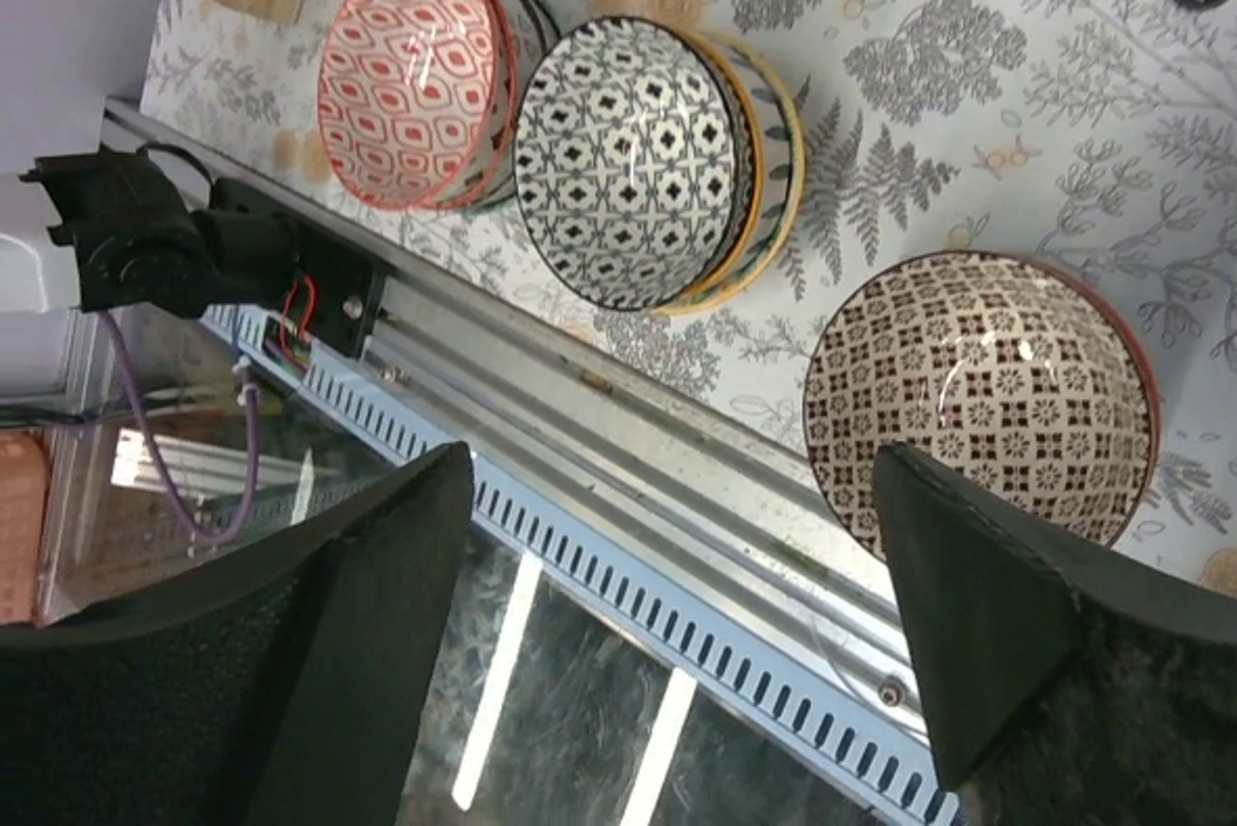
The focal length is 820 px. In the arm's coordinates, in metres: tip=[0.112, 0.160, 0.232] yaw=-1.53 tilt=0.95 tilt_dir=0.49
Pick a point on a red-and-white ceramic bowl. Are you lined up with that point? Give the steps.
Red-and-white ceramic bowl: at (414, 47)
Going straight down, the gripper lands at: (909, 370)
Offset right in the image: about -0.255 m
Offset up in the image: about 0.153 m
Image right, in the arm's axes = (cos(yaw), sin(yaw)) = (cos(-1.53), sin(-1.53)) = (0.041, -0.999)
Image up, in the arm's axes = (-sin(yaw), cos(yaw)) = (0.999, 0.041)
Move = offset right * image right + offset up * image up = -0.255 * (0.041, -0.999) + 0.153 * (0.999, 0.041) = (0.142, 0.261) m
Target = tip + move = (0.112, 0.160) + (0.142, 0.261) = (0.254, 0.421) m
Distance to move = sqrt(0.142^2 + 0.261^2) = 0.297 m
Lined up (within 0.02 m)? 0.297 >= 0.02, so no
